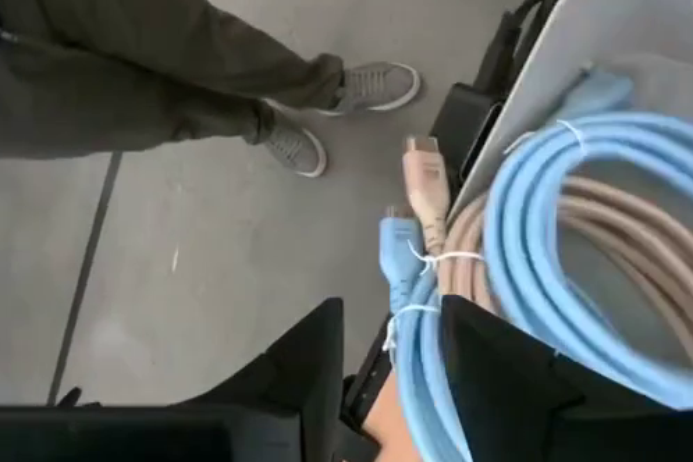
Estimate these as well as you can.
Check whether the pale grey tray at <622, 39> lies right of the TCP. True or false? Answer: True
Check the wrist cam and decide if the hand goes up or down to aim at the pale grey tray at <622, 39>. Answer: up
Would the gripper still be short of the pale grey tray at <622, 39> after advancing 340 mm in the direction it points? True or false? Answer: False
